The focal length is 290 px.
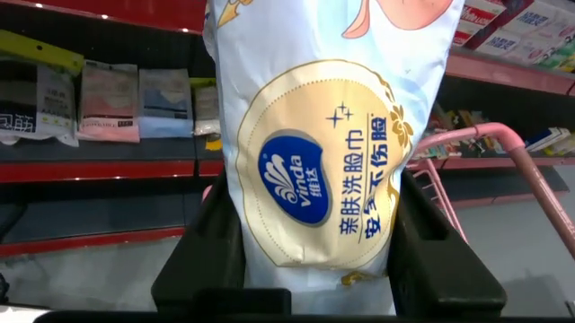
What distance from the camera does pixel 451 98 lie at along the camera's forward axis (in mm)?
1162

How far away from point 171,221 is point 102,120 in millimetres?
439

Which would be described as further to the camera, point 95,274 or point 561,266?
point 561,266

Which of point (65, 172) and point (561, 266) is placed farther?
point (561, 266)

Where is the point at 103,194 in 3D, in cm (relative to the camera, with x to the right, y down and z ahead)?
(-58.1, 9.2, 91.8)

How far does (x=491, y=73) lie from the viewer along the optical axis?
60.4 cm

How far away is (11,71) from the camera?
1.860 feet

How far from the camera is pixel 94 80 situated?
0.651 m

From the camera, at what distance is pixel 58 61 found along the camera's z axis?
2.059ft

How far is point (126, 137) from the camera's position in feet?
2.086

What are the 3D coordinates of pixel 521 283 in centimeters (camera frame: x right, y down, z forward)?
(118.1, 59.9, 147.6)

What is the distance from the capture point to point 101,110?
62.6 centimetres

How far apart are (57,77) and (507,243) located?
199.1 centimetres

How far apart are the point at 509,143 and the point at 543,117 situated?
1.034 meters

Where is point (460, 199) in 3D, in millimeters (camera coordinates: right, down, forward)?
(857, 171, 1446)

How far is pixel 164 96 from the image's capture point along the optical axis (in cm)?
67.9

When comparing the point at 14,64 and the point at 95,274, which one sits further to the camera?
the point at 95,274

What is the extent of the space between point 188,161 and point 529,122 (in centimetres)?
151.0

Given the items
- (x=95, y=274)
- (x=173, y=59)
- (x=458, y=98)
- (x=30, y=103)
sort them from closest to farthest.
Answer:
(x=30, y=103) < (x=173, y=59) < (x=95, y=274) < (x=458, y=98)

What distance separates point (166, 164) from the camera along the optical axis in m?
0.663

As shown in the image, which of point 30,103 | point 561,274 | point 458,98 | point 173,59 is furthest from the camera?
point 561,274

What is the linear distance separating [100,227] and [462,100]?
1399mm

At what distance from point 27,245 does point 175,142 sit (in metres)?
0.563
